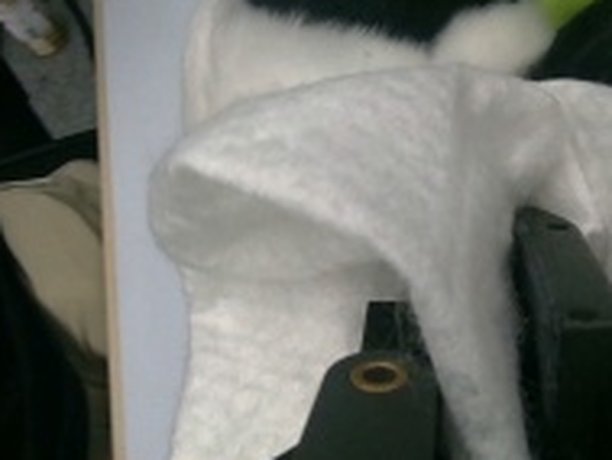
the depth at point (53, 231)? 0.39 m.
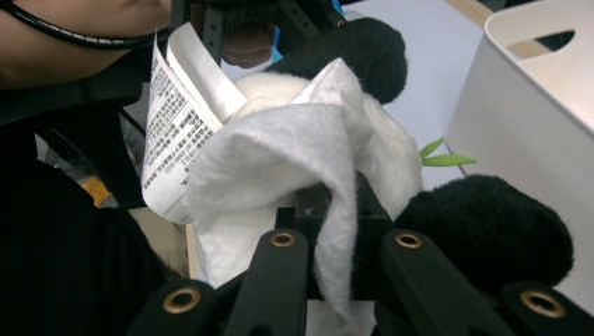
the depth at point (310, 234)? 0.08 m.
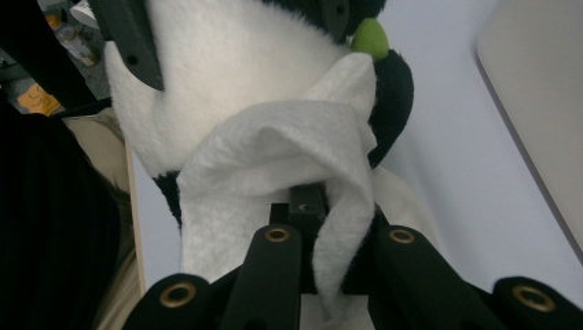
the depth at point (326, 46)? 0.11 m.
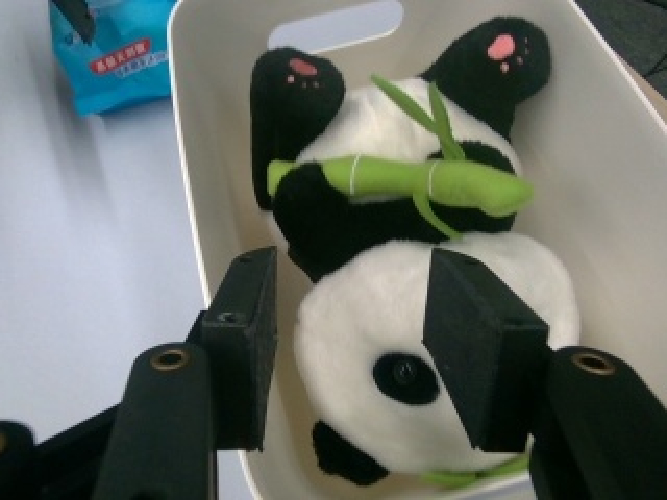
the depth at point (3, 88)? 0.39 m.
